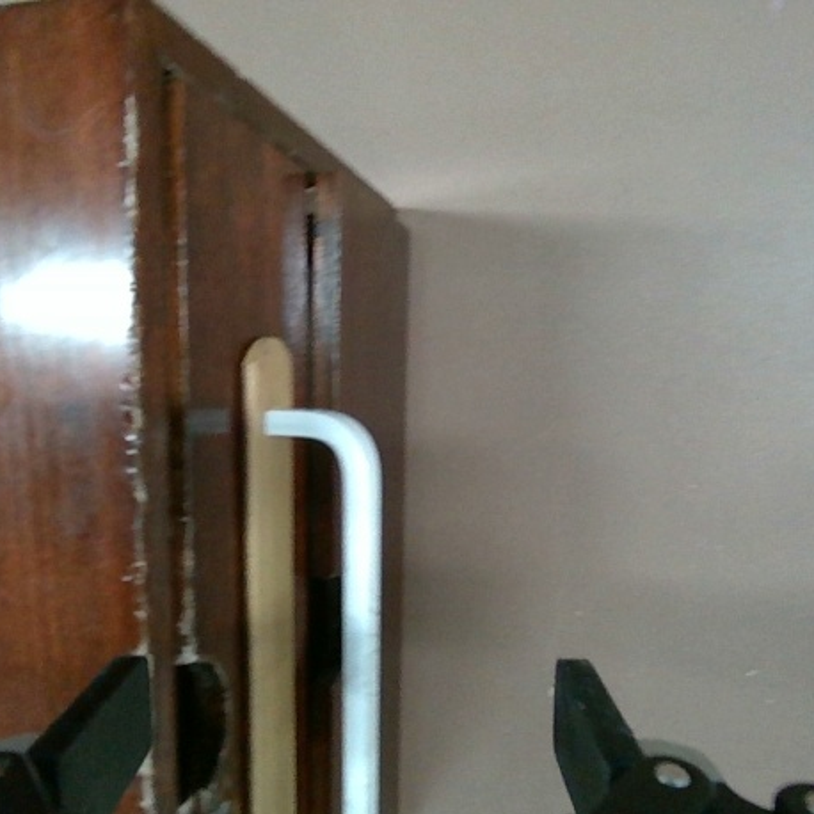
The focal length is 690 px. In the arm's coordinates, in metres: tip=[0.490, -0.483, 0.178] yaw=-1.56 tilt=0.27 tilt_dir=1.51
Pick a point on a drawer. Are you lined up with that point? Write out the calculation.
Drawer: at (221, 535)
Spot straight below the gripper: (474, 532)
Offset right in the picture ≈ -0.038 m
Offset up in the picture ≈ 0.035 m
Picture right, in the arm's axes = (cos(yaw), sin(yaw)) = (cos(-1.56), sin(-1.56)) = (0.011, -1.000)
Picture up, in the arm's axes = (-sin(yaw), cos(yaw)) = (1.000, 0.011)
Move = offset right × picture right + offset up × picture up = -0.038 × (0.011, -1.000) + 0.035 × (1.000, 0.011) = (0.035, 0.038) m
New position = tip + move = (0.490, -0.483) + (0.035, 0.038) = (0.525, -0.445) m
Length of the move = √(0.035² + 0.038²) = 0.052 m
Lined up (within 0.02 m)? 0.052 ≥ 0.02, so no
